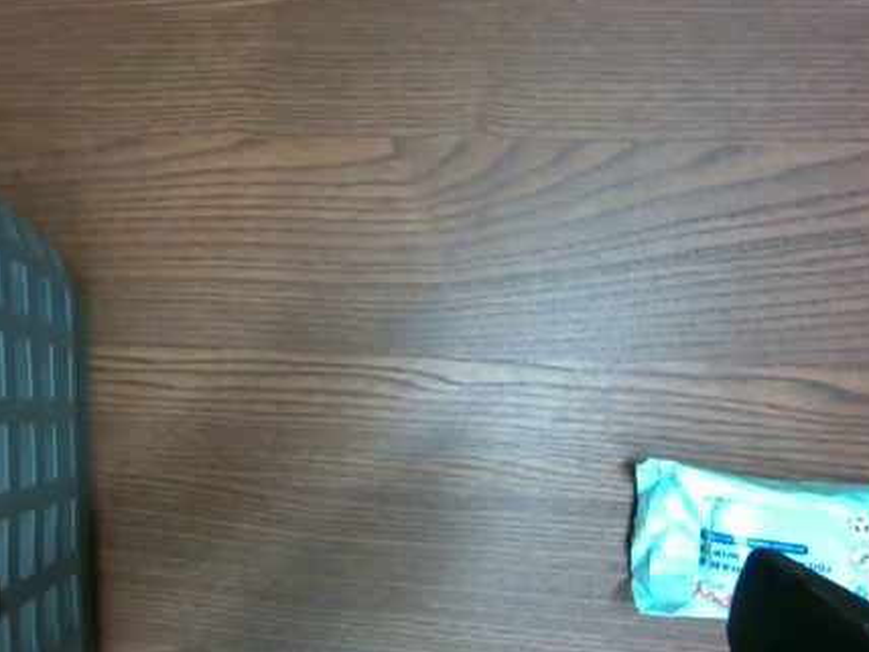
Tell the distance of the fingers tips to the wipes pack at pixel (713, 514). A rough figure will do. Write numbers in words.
eleven inches
